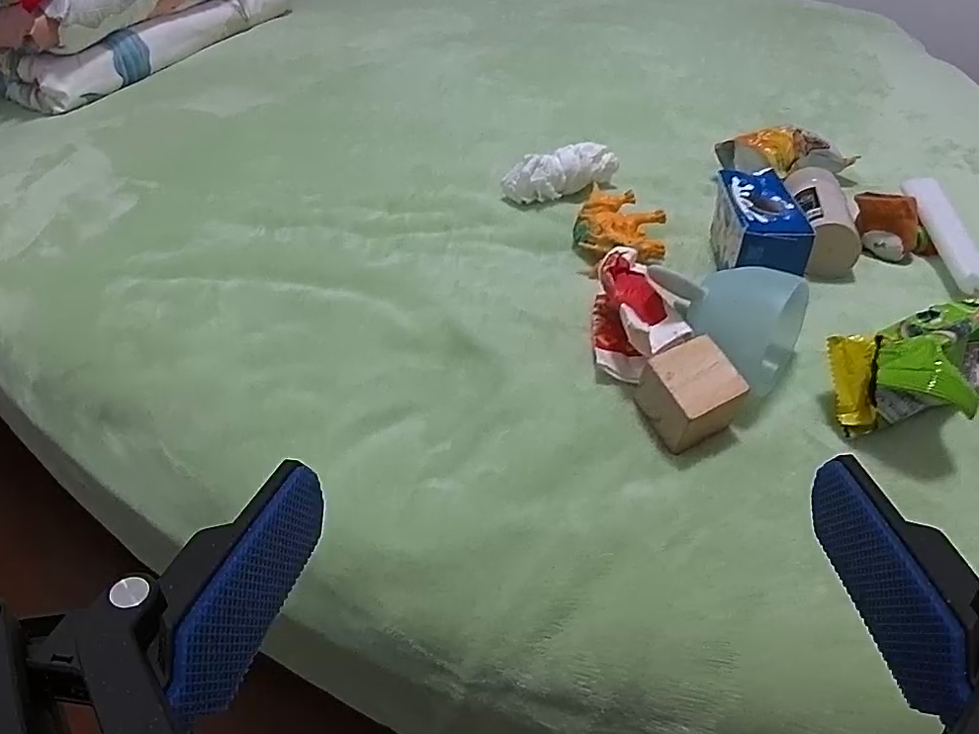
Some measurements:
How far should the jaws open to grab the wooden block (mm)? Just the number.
44
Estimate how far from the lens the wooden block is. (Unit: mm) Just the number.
257
